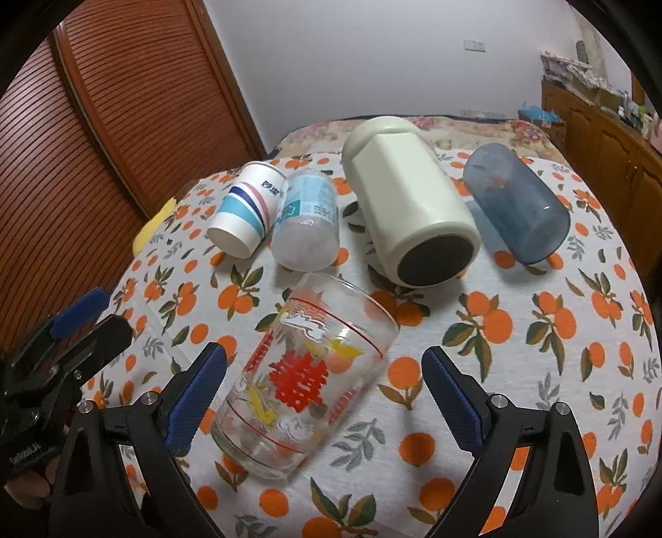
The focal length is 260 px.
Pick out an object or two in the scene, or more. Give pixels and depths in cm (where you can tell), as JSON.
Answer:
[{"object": "cream mug", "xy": [409, 215], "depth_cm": 13.9}, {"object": "blue-grey tumbler", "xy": [517, 207], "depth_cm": 14.7}, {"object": "striped paper cup", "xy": [248, 207], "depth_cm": 22.6}, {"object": "clear glass cup", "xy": [306, 376]}]

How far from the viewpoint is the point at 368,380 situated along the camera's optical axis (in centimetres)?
15.0

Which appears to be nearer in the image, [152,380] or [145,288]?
[152,380]

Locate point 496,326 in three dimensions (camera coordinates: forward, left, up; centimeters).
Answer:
(14.6, -12.0, -3.6)

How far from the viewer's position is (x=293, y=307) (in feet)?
0.417

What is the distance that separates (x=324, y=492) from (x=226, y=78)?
1.449 metres

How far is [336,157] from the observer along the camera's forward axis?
1.160 feet

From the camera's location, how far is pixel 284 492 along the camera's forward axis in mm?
112

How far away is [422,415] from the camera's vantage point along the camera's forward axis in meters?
0.127

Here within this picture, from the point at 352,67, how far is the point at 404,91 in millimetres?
441

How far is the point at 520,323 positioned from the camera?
0.140 m

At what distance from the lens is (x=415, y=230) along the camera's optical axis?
0.134m

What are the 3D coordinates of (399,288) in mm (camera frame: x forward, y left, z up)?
(188, -57, -11)

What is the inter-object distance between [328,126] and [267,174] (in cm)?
114.7

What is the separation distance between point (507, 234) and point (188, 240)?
36.5 centimetres

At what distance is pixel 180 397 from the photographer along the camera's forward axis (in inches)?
2.77

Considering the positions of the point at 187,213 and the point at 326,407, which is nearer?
the point at 326,407

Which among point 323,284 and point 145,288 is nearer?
point 323,284
